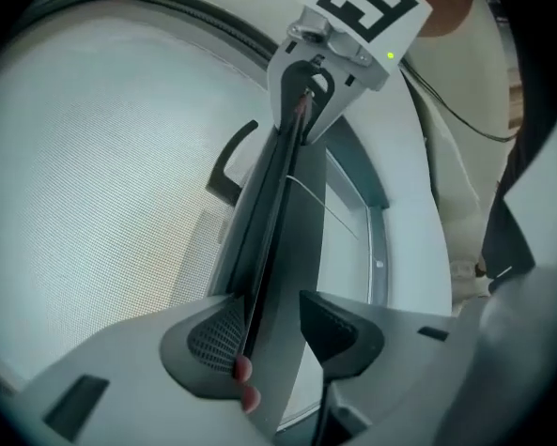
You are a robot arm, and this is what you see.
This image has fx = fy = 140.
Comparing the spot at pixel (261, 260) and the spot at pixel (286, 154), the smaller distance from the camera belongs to the spot at pixel (261, 260).
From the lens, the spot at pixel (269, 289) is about 100mm away.
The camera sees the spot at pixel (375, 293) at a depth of 497mm.
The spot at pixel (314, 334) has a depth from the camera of 75mm.
